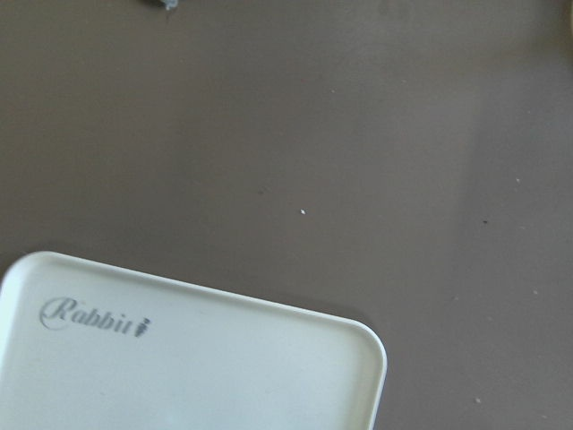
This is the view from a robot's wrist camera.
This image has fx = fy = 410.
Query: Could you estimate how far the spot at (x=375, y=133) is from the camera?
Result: Approximately 340 millimetres.
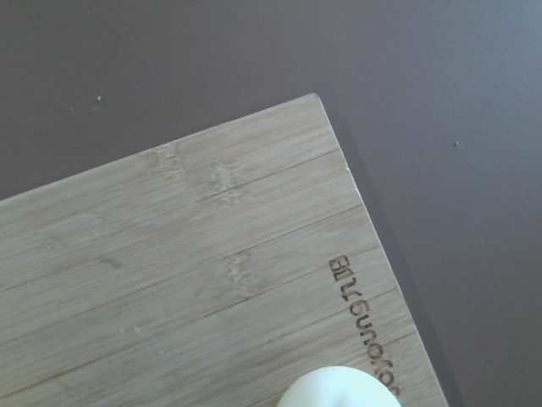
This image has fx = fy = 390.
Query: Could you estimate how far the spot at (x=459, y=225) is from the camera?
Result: Approximately 223 millimetres.
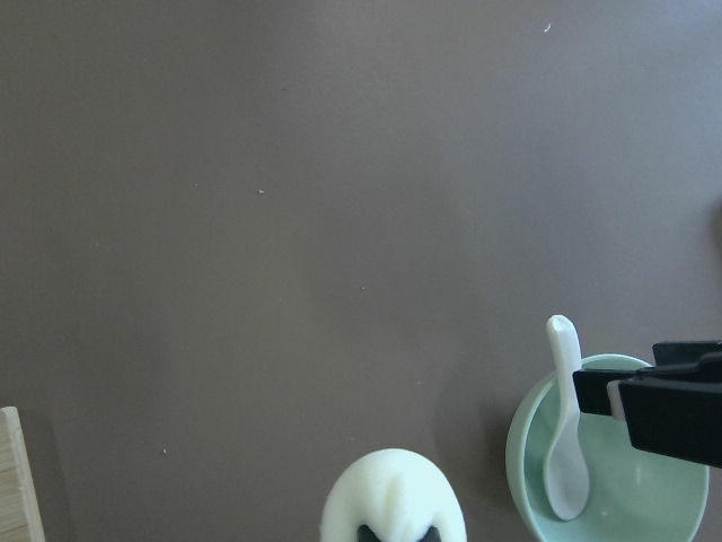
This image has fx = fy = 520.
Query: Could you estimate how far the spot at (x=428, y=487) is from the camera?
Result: Approximately 154 millimetres.
